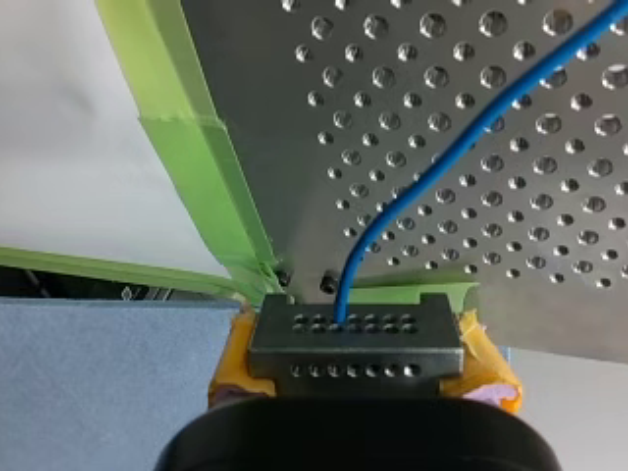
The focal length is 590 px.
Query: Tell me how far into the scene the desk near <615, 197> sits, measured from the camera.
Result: Estimated at 23.7cm.
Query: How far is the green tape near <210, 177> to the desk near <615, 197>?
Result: roughly 18.9cm
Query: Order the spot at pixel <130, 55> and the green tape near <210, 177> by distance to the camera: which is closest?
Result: The spot at pixel <130, 55> is nearer.
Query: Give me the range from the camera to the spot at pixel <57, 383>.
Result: Roughly 48.0cm.
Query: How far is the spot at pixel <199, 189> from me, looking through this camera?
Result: The depth is 31.7cm.
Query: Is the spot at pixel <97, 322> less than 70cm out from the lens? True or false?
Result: True.
